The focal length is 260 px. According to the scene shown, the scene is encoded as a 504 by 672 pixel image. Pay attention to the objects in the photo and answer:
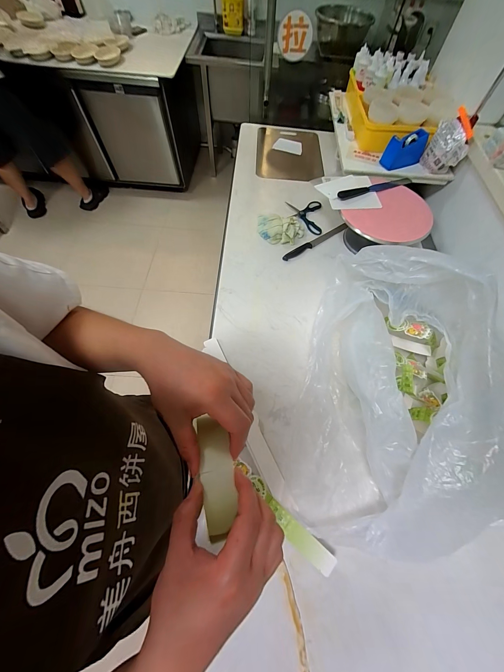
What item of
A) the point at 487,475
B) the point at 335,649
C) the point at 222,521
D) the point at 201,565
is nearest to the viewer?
the point at 201,565

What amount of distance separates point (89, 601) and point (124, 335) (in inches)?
9.65

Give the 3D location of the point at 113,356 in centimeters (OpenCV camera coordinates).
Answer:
(-15.4, 2.2, 29.7)

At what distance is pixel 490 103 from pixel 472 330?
2.678ft

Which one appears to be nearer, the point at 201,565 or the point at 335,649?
the point at 201,565

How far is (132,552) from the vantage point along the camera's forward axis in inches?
11.80

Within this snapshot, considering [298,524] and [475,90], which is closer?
[298,524]

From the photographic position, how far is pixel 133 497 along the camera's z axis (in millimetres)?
318

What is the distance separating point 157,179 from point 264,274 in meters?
2.07

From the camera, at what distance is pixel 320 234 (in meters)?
0.91

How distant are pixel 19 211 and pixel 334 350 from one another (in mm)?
2650

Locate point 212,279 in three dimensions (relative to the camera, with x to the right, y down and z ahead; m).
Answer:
(-0.284, -0.425, 1.884)

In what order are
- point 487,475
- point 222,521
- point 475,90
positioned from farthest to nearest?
1. point 475,90
2. point 487,475
3. point 222,521

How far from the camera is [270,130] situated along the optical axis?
1.22 meters

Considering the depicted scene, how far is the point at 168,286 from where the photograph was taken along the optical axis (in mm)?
1864

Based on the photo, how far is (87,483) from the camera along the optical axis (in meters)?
0.27

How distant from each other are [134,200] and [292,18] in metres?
1.79

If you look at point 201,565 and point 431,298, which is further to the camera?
point 431,298

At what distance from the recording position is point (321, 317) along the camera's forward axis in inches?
24.11

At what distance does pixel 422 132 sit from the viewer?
78.5cm

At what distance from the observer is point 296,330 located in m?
0.74

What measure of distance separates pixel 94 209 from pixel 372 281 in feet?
8.25

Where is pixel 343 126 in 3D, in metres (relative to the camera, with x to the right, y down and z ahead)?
(0.365, -0.833, 0.956)
